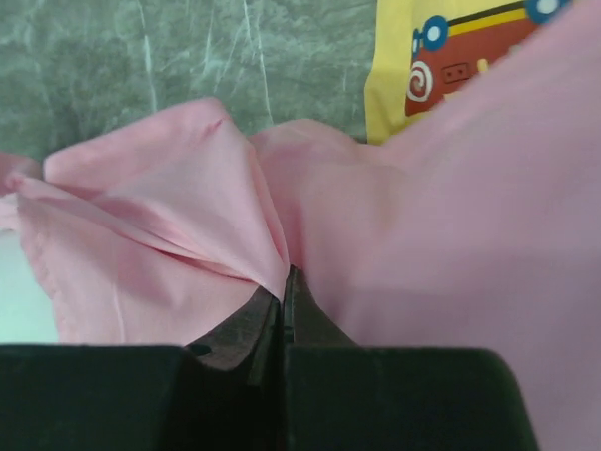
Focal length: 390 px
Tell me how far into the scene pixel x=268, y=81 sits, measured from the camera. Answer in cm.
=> 31.6
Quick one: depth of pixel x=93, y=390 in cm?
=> 3.2
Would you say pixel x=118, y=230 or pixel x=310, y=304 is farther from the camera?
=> pixel x=118, y=230
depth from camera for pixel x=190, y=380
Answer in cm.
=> 3.7
